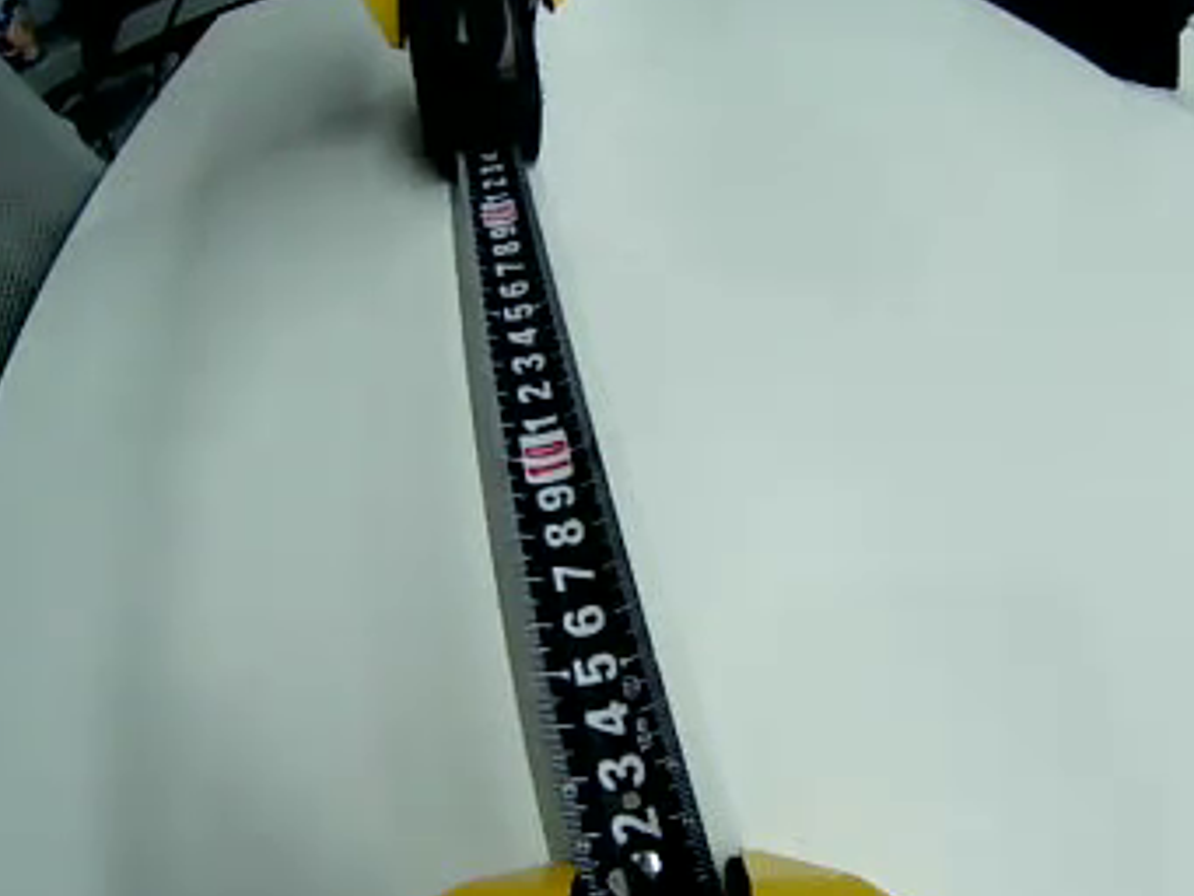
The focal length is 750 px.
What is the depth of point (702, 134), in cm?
25.9
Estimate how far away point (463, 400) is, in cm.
18.5
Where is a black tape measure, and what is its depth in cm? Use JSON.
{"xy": [621, 810], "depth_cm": 12.6}
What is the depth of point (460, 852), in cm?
12.7
